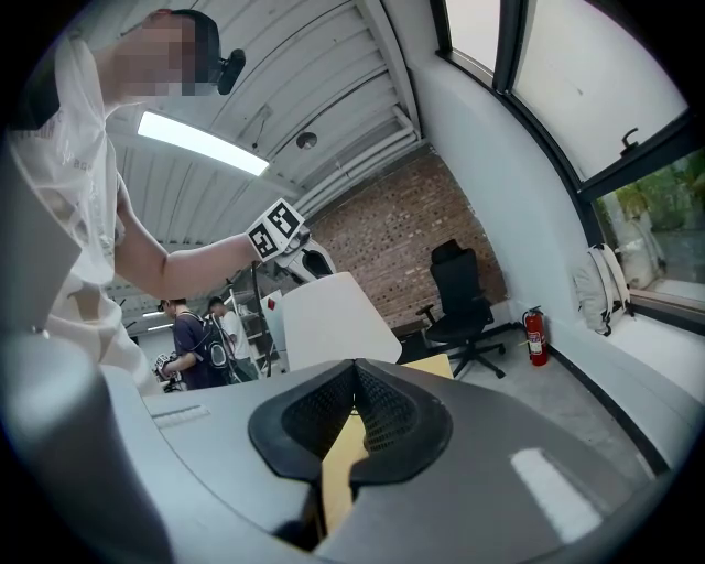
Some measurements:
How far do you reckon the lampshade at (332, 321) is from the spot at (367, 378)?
roughly 15.2 cm

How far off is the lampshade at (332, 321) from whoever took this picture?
roughly 23.7 cm

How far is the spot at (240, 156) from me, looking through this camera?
roughly 112.7 cm

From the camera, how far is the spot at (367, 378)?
roughly 9.0 cm

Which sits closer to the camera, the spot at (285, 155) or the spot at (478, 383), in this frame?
the spot at (478, 383)

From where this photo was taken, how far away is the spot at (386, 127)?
roughly 174.8 cm

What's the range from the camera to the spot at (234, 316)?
roughly 192.3 cm

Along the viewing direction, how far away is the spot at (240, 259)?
roughly 27.5 cm

